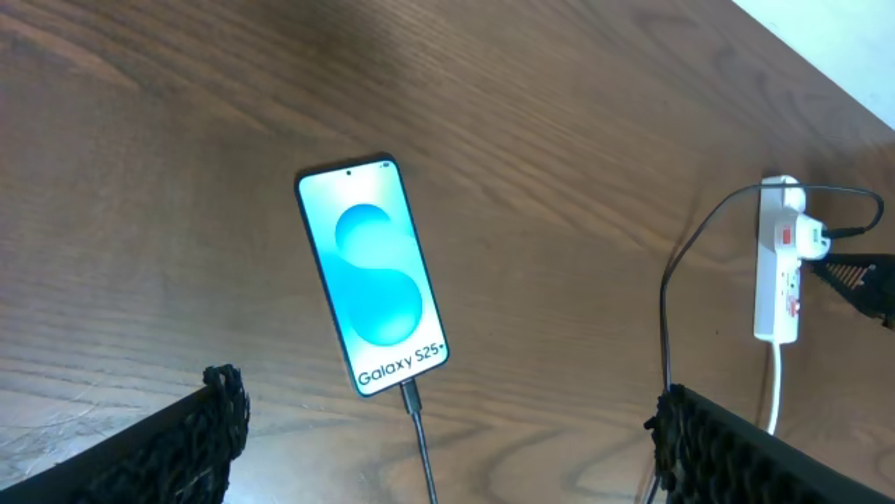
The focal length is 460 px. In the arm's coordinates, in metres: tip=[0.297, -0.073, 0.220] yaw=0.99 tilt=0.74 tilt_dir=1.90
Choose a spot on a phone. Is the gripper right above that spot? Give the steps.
Phone: pixel (350, 191)
Where the gripper would land: (275, 333)
Gap right in the picture ≈ 0.042 m
Gap up in the picture ≈ 0.097 m
Picture right, in the arm's axes = (cos(yaw), sin(yaw)) = (cos(0.99), sin(0.99)) = (0.549, 0.836)
Picture up, in the arm's axes = (-sin(yaw), cos(yaw)) = (-0.836, 0.549)
Move = gap right × picture right + gap up × picture up = 0.042 × (0.549, 0.836) + 0.097 × (-0.836, 0.549) = (-0.058, 0.088) m
New position = tip + move = (0.297, -0.073) + (-0.058, 0.088) = (0.239, 0.015) m
Length of the move = √((-0.058)² + 0.088²) = 0.105 m
Lined up (within 0.02 m)? 0.105 ≥ 0.02, so no
